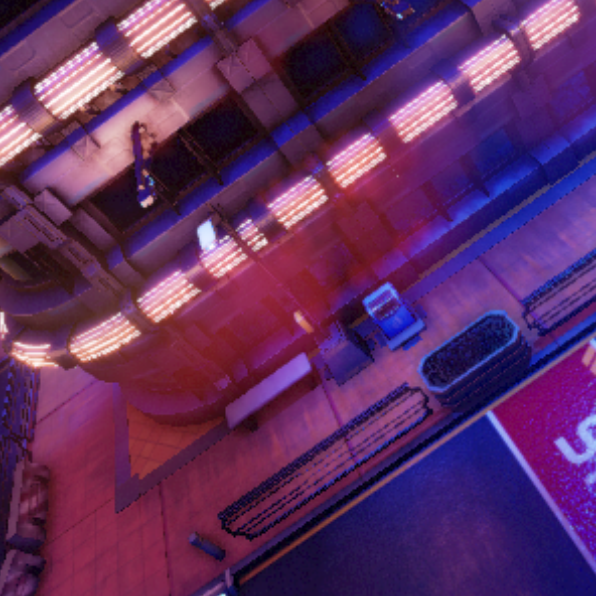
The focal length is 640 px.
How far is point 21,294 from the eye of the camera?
51.9 ft

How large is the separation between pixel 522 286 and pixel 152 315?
27.4ft

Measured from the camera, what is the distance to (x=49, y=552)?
60.3 ft

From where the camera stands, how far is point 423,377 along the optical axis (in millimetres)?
13757

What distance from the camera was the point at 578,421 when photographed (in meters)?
12.5

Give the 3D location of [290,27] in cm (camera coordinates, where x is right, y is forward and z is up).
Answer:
(-12, 1212, 538)

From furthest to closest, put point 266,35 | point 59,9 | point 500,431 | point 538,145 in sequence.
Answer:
point 538,145, point 500,431, point 266,35, point 59,9

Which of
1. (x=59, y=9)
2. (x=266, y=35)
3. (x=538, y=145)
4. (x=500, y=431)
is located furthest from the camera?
(x=538, y=145)

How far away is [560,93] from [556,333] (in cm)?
630

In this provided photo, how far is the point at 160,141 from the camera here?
42.2 feet

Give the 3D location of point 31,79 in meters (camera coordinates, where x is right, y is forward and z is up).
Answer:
(-4.75, 11.34, 3.96)

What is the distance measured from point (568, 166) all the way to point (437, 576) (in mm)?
10035

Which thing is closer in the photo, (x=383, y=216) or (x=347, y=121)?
(x=347, y=121)

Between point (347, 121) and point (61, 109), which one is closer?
point (61, 109)

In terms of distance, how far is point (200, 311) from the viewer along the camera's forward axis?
614 inches

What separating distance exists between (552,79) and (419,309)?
20.9 ft

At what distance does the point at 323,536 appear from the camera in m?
14.2

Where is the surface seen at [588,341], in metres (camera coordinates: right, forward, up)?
(6.04, 13.25, -0.82)

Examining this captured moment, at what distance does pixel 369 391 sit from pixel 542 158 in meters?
7.23

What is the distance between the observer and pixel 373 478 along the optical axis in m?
14.1

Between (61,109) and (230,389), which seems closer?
(61,109)

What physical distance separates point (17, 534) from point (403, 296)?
11.8 meters

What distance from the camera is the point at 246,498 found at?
14024 millimetres
